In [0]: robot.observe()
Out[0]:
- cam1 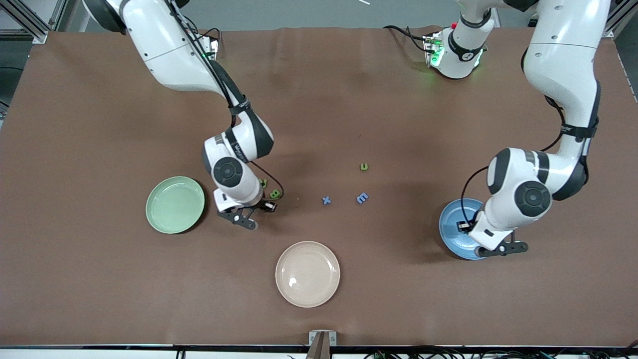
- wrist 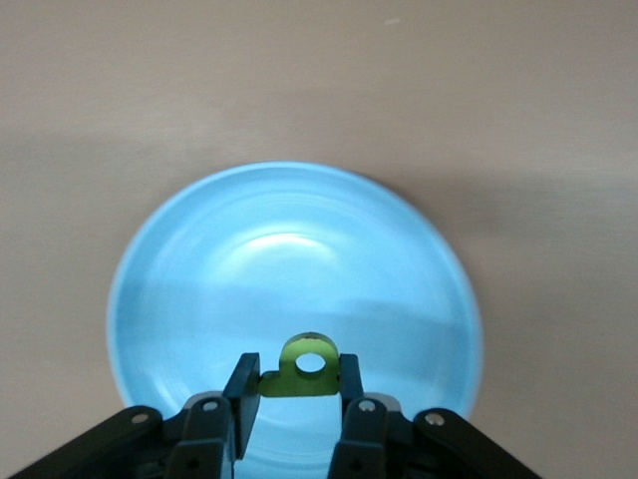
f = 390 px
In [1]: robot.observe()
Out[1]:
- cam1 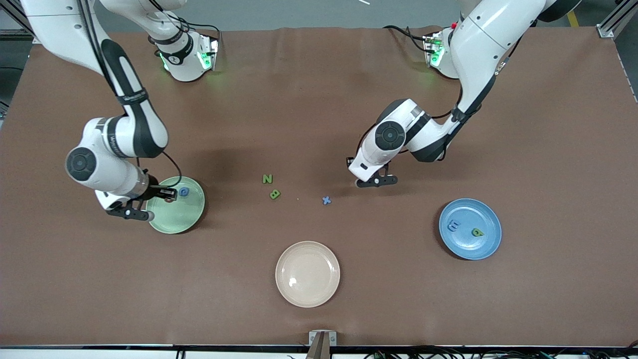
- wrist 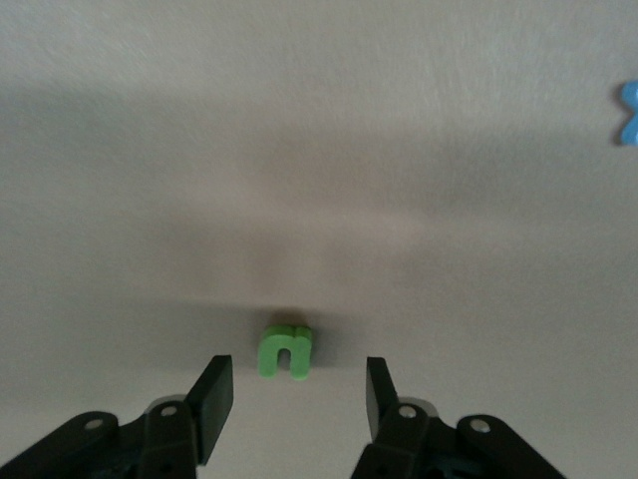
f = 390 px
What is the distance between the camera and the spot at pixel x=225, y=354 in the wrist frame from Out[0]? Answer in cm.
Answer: roughly 23.0 centimetres
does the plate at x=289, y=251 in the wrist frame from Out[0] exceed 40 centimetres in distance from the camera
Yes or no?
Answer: no
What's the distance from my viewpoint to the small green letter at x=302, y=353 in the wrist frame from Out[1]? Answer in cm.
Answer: roughly 16.6 centimetres
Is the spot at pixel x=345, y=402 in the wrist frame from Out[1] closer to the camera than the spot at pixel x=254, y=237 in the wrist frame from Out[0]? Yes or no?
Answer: yes
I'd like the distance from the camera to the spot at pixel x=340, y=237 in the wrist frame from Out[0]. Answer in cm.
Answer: roughly 21.2 centimetres
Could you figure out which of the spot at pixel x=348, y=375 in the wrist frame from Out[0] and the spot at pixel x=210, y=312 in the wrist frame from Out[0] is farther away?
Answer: the spot at pixel x=210, y=312 in the wrist frame from Out[0]
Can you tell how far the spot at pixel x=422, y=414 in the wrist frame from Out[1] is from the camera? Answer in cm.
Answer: roughly 11.3 centimetres
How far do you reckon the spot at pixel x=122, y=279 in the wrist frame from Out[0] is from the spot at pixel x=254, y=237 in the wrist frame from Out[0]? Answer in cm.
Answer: roughly 7.5 centimetres
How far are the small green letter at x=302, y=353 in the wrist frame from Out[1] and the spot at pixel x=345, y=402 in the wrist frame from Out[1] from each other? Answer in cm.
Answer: roughly 4.1 centimetres
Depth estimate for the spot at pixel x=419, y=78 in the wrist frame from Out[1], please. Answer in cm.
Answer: roughly 13.8 centimetres
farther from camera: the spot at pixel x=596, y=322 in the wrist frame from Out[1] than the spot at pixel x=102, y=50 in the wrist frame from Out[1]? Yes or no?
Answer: yes
